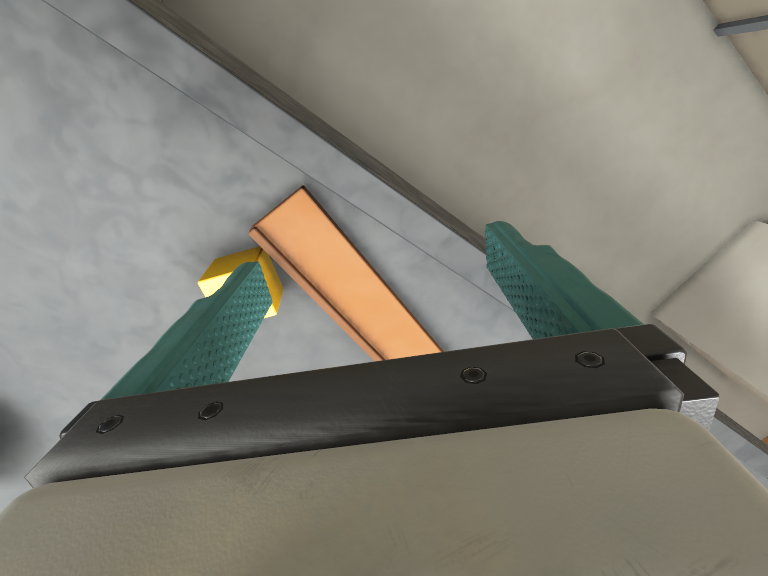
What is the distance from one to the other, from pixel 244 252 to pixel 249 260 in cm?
2.7

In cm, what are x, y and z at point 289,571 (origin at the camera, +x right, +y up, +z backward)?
(-1.1, -3.3, -4.3)

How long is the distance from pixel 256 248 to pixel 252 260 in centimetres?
2.8

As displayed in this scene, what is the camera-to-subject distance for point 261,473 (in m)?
0.056

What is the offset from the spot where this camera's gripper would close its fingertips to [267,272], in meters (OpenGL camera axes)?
(-0.095, 0.002, -0.135)

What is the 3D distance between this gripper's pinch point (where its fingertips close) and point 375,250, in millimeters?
165

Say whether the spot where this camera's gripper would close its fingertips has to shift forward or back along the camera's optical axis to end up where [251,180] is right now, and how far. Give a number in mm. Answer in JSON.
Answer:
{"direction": "forward", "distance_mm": 123}

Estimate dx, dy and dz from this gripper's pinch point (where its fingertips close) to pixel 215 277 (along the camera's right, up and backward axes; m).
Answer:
(-0.128, -0.003, -0.108)

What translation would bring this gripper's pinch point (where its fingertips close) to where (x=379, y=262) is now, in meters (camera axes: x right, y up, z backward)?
(0.001, 0.013, -0.170)

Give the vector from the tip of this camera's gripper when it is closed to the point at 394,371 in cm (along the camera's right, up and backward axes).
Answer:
(0.7, -2.8, 11.3)

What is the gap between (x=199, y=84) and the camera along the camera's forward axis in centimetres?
24.8

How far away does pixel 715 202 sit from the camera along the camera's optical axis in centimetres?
139.2

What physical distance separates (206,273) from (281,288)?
0.067 metres

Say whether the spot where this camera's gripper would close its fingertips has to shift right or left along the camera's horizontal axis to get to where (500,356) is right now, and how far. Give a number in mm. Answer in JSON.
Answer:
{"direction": "right", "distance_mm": 27}

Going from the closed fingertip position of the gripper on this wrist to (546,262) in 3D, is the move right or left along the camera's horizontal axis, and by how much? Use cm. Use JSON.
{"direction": "right", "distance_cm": 6.0}

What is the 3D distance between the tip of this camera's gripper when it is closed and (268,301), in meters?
0.057

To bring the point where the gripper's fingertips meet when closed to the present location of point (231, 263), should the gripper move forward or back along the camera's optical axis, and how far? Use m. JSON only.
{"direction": "forward", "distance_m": 0.125}

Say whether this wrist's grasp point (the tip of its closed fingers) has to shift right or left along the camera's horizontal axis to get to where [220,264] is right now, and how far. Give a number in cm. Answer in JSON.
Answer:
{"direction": "left", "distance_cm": 13.4}

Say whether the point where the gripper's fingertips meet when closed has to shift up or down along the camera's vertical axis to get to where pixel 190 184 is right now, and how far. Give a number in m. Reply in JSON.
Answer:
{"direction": "up", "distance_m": 0.073}

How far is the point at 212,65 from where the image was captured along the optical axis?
0.244m
